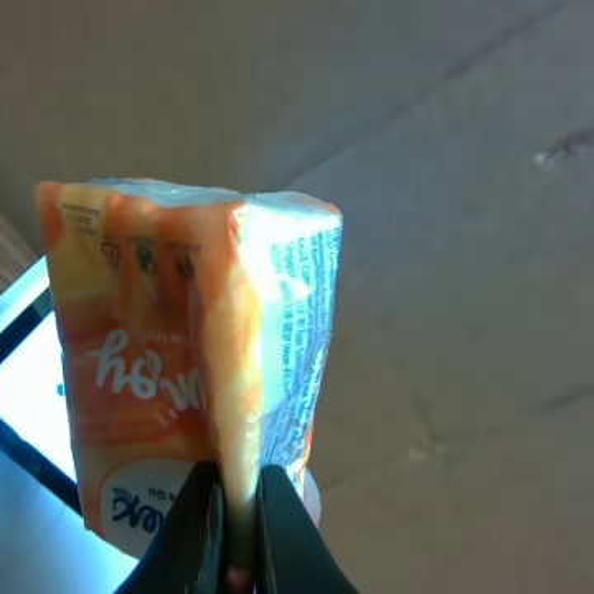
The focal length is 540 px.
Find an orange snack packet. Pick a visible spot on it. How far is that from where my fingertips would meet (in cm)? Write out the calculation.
Where the fingertips would meet: pixel (244, 491), depth ≈ 9.5 cm
Orange snack packet: pixel (193, 269), depth ≈ 7.9 cm
Forward = object depth − fingertip depth = 7.9 − 9.5 = -1.6 cm
Right of the fingertips ≈ -0.7 cm
Down from the fingertips ≈ -3.9 cm
Distance = √(forward² + right² + down²) = √((-1.6)² + (-0.7)² + (-3.9)²) = 4.3 cm
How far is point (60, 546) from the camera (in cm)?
14.8
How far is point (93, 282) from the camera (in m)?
0.094
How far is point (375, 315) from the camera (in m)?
0.239
